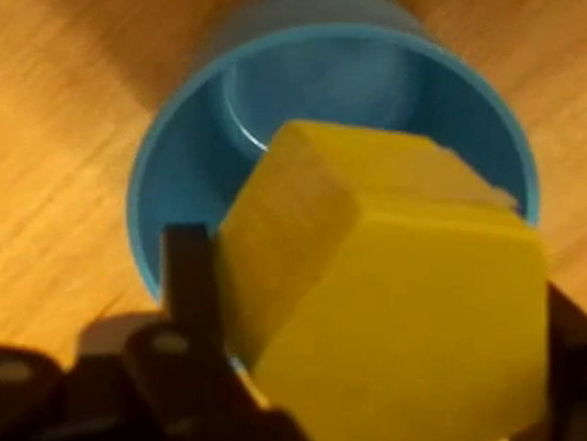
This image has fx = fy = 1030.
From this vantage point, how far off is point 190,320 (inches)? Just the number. 5.2
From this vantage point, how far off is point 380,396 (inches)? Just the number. 5.3
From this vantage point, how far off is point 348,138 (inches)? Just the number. 6.1
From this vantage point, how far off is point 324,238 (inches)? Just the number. 5.1
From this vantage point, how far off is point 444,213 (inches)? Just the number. 5.1
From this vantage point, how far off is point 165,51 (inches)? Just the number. 10.8
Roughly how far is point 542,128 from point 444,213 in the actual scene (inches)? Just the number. 6.5
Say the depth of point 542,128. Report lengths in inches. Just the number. 11.3
